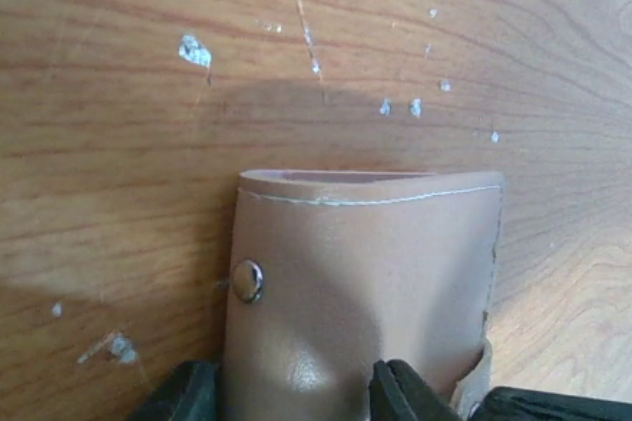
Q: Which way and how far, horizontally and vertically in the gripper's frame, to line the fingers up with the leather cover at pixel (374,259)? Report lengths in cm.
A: 1.4 centimeters to the right / 2.2 centimeters up
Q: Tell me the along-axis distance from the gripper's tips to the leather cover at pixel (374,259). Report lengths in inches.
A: 0.3 inches
